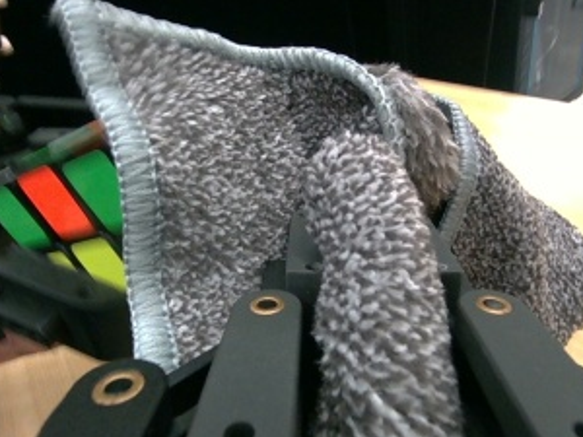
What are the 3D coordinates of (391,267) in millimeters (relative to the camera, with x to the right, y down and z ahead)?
(17, 8, 71)

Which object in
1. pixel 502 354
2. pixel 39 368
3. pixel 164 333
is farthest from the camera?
pixel 39 368

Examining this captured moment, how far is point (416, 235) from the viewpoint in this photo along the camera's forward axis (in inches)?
2.94

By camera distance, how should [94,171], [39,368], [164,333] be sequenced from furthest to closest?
[39,368] > [94,171] > [164,333]

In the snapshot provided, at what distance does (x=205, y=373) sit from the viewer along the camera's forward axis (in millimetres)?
72

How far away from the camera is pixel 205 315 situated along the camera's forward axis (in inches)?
3.81

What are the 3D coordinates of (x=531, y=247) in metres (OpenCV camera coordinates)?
(0.072, 0.009, 0.122)

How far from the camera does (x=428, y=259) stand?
0.241 feet

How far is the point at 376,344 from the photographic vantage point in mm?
65

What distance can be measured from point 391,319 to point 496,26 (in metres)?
1.43

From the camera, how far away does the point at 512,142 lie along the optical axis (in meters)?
0.41

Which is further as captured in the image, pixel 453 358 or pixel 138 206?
pixel 138 206

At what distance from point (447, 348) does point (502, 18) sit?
1428mm

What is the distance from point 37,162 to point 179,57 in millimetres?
65

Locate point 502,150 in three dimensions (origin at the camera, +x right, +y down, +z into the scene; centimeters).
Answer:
(21.1, -6.8, 40.6)

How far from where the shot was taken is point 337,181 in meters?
0.08

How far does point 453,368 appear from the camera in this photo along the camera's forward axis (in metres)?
0.07

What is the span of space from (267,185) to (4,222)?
0.09 meters

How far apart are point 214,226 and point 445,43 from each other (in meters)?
1.42

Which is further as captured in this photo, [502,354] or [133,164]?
[133,164]

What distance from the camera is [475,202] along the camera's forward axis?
0.12 metres

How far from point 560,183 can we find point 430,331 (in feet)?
1.15
